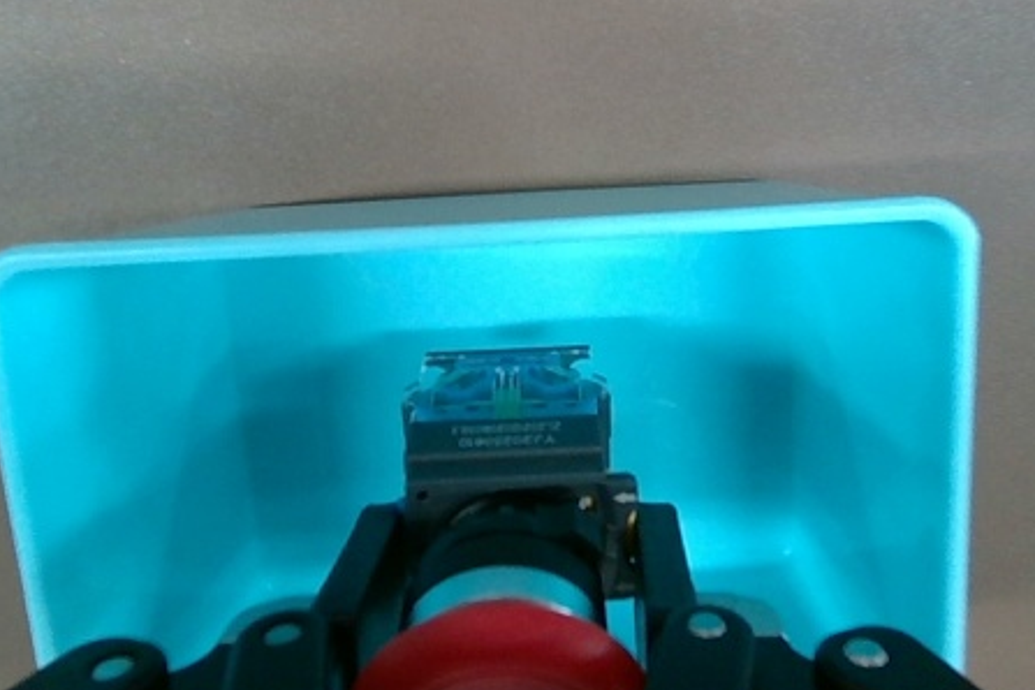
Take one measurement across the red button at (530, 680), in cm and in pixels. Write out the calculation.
True span ≈ 3.3 cm
Edges: (360, 680), (642, 680)
Apparent span = 642 - 360 = 282 px
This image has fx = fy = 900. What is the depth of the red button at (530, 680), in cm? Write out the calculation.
Depth = focal length · true span / apparent span = 900 · 3.3 / 282 = 10.5 cm
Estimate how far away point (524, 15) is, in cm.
19.2
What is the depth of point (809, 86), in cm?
19.7
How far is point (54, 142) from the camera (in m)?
0.195
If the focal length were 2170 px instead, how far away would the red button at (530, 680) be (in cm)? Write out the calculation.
Depth = focal length · true span / apparent span = 2170 · 3.3 / 282 = 25.4 cm
